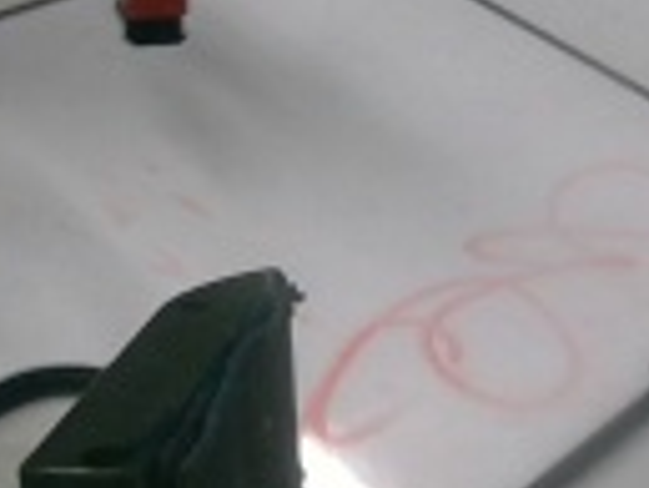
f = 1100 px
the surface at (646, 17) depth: 12.9 inches
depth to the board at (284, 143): 10.7 inches
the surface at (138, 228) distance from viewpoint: 9.7 inches
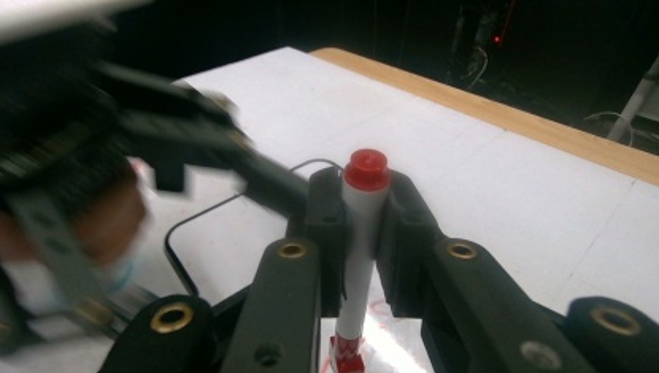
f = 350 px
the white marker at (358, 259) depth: 3.7 inches
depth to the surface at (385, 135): 14.6 inches
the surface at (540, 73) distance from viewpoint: 61.6 inches
